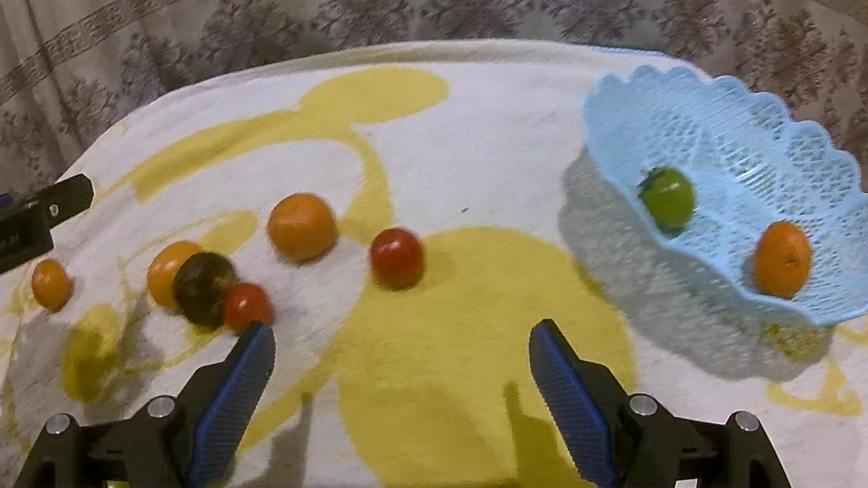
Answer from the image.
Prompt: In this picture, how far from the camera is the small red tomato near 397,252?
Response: Approximately 0.193 meters.

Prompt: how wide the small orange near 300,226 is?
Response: Looks like 0.039 meters.

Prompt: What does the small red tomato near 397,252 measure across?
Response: 0.026 meters, roughly.

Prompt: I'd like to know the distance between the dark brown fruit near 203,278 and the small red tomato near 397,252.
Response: Roughly 0.100 meters.

